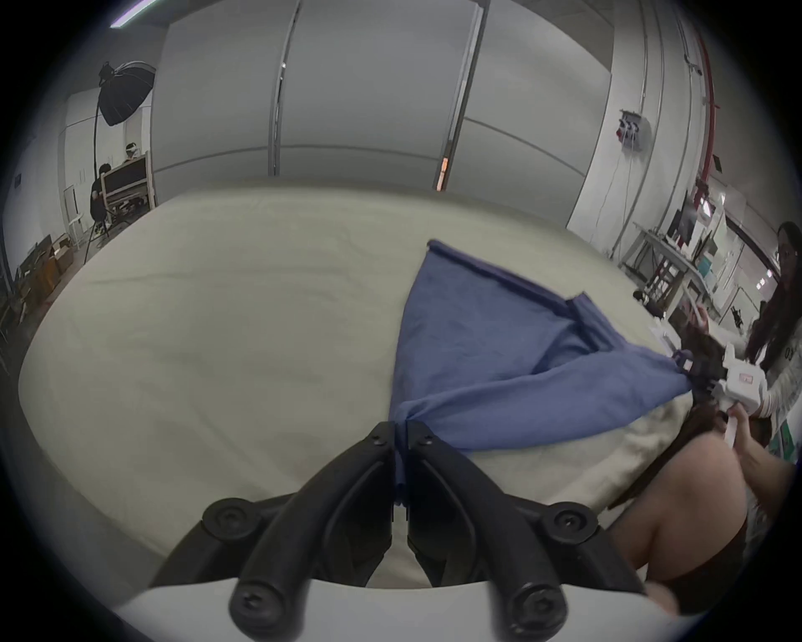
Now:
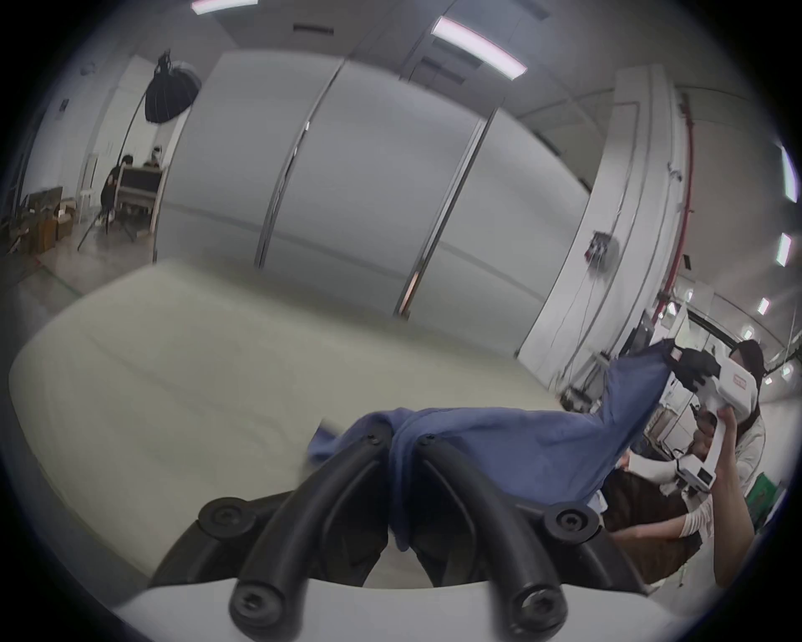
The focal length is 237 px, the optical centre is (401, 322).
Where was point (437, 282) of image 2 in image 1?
[471, 160]
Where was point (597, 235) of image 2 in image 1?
[625, 114]
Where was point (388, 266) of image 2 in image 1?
[415, 150]
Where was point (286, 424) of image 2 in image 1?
[358, 277]
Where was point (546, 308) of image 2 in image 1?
[584, 189]
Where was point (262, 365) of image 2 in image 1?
[309, 232]
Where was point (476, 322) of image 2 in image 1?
[519, 200]
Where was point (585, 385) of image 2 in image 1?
[637, 263]
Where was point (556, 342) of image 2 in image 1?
[600, 224]
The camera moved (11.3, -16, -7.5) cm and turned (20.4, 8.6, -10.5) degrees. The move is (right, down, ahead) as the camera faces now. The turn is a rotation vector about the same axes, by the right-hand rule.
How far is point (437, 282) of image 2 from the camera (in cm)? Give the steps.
Same point in image 1: (471, 160)
Lens distortion: too large to triangulate
Depth ≈ 159.9 cm
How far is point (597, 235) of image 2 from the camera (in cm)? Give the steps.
Same point in image 1: (625, 114)
Lens distortion: too large to triangulate
Depth ≈ 184.3 cm
